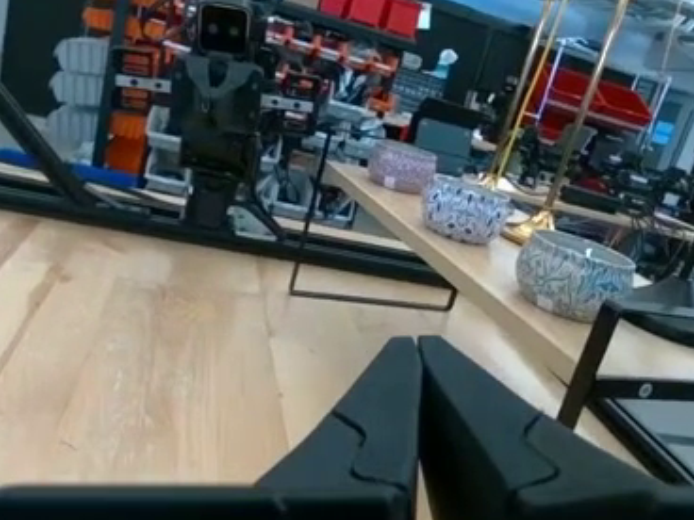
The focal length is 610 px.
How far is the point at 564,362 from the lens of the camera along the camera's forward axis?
0.909 ft

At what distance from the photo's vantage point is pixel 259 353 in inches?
20.05

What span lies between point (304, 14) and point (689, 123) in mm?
3780

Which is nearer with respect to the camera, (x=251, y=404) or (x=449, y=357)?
(x=449, y=357)

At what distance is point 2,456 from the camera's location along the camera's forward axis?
0.330 metres

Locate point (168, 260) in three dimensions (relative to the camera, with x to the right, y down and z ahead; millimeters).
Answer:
(-189, 1, 649)

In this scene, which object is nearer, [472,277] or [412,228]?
[472,277]

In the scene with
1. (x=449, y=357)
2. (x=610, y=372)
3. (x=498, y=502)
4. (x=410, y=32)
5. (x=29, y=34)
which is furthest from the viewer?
(x=29, y=34)

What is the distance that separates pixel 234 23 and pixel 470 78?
4107 mm

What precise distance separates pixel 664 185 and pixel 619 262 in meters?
2.852

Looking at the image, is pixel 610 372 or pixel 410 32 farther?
pixel 410 32

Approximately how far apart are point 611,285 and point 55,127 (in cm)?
270.7

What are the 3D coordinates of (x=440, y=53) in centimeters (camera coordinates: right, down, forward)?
(66.8, -147.9, 434.2)

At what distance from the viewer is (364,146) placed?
2.276 metres

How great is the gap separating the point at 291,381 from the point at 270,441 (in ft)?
0.271

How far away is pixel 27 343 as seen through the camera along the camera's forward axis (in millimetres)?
433

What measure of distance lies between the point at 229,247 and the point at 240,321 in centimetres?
18.7

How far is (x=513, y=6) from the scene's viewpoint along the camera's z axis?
4.428 m

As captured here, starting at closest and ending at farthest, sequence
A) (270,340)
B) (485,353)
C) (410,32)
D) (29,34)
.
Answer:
(270,340) < (485,353) < (410,32) < (29,34)

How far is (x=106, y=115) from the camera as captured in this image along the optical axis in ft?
8.238

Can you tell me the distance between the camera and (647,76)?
4695 mm

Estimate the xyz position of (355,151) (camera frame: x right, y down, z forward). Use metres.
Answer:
(0.032, -0.405, 2.276)

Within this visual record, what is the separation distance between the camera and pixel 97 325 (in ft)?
1.588
